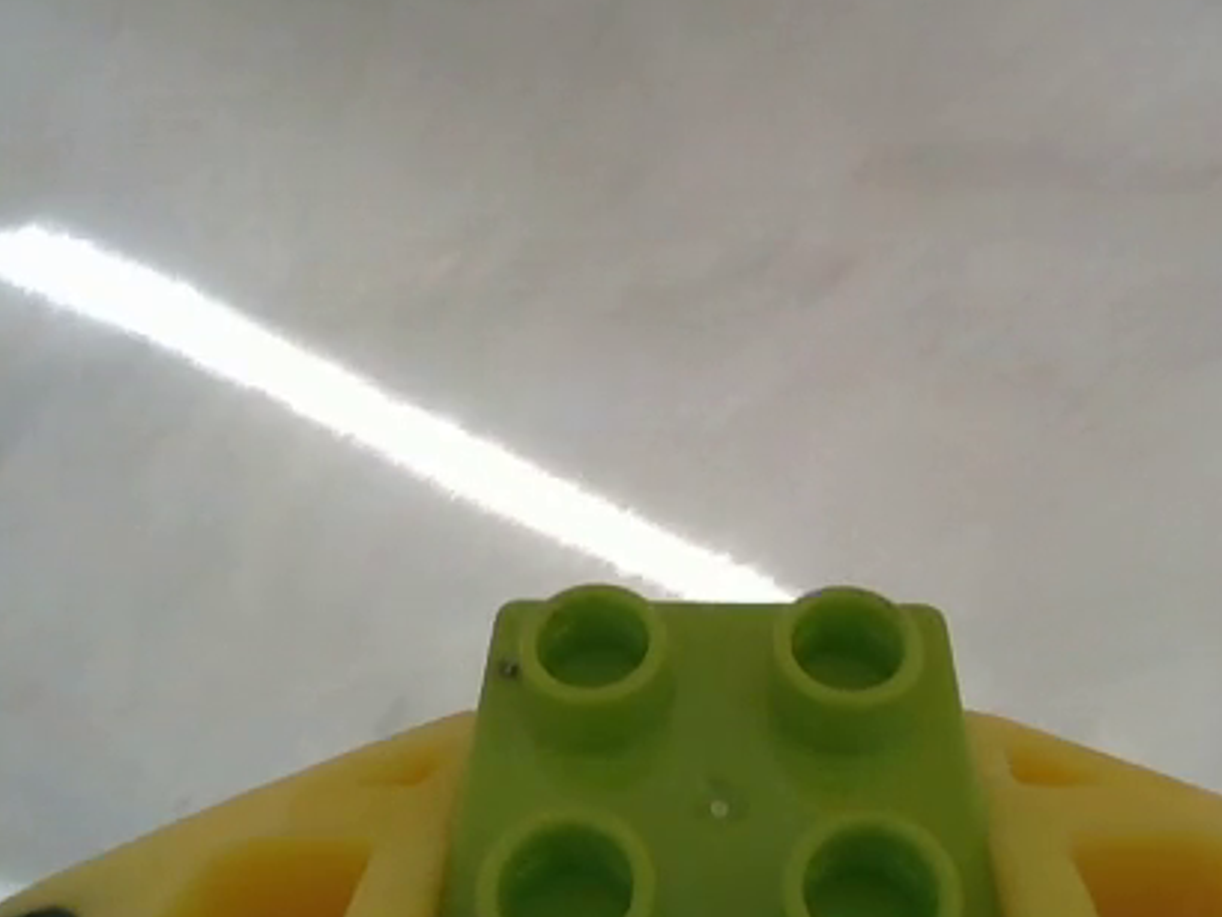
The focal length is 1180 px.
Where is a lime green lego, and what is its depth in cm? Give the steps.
Pixel: (715, 849)
Opposite edges: (458, 818), (984, 818)
Size in pixels = 984 - 458 = 526 px
Real size ~ 3.1 cm
Depth = focal length * real size / size in pixels = 1180 * 3.1 / 526 = 7.0 cm
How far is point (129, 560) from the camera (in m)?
0.169
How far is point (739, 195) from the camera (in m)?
0.170
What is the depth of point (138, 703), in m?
0.177
